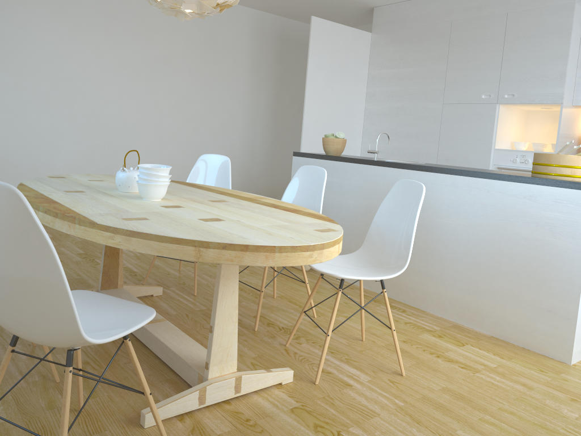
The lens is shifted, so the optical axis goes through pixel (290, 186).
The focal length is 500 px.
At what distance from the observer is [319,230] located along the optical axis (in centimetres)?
186

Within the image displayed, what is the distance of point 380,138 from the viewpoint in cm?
594

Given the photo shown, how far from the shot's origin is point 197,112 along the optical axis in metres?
6.22

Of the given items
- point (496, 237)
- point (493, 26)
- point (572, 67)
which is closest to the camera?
point (496, 237)

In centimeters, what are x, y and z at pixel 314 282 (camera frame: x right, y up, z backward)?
(18, -72, -378)

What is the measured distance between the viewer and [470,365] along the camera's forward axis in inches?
99.0

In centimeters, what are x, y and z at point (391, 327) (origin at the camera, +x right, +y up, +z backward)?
(47, -66, -234)

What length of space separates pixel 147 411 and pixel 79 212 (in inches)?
29.7

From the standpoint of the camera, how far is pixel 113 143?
18.4 feet

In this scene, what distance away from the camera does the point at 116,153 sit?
18.5 feet

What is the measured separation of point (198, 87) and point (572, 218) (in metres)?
4.63

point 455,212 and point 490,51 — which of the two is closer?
point 455,212

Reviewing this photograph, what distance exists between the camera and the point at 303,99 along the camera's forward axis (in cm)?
725

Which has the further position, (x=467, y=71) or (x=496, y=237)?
(x=467, y=71)

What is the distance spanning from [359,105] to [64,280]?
17.0ft

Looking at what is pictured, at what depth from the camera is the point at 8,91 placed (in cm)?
490

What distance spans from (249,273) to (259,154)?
3.20 metres

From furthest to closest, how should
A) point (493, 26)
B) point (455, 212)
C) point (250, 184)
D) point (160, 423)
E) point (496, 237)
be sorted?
point (250, 184), point (493, 26), point (455, 212), point (496, 237), point (160, 423)

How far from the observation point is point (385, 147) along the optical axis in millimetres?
5878

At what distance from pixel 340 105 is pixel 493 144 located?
178 centimetres

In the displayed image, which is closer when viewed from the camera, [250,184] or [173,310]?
[173,310]

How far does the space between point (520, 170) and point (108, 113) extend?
427 cm

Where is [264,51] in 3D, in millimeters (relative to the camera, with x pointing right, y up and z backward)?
(-354, 1807, -6730)
